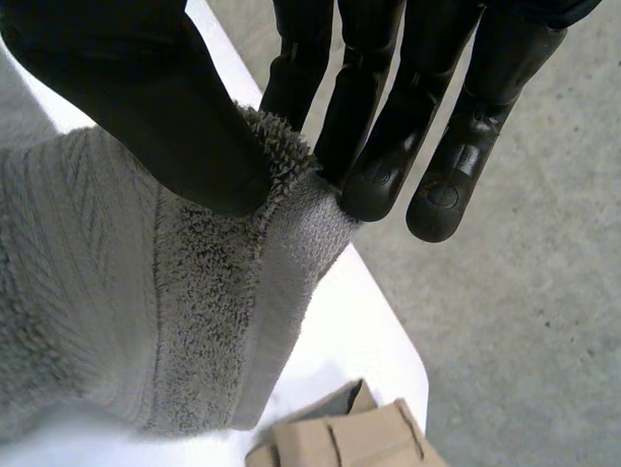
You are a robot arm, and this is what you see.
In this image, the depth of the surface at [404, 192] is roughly 645 millimeters.
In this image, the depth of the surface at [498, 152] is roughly 586 millimeters.
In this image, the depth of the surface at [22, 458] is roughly 181 millimeters.
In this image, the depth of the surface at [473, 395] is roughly 695 millimeters.
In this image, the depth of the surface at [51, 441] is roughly 193 millimeters.
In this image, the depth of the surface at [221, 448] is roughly 269 millimeters.
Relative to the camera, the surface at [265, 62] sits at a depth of 664 millimeters.
